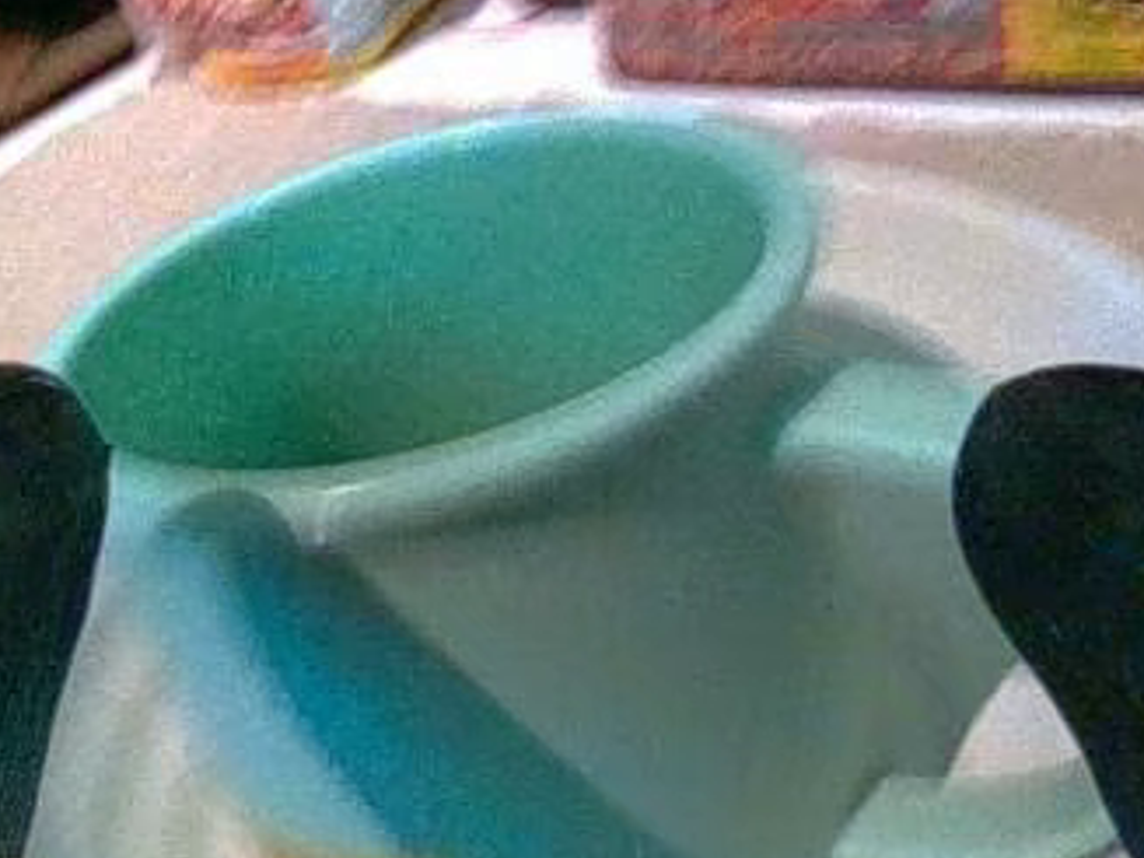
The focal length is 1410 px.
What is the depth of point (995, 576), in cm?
9.5
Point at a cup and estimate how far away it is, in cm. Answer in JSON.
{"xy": [530, 541], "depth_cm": 11.2}
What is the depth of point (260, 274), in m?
0.17
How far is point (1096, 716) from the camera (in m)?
0.09
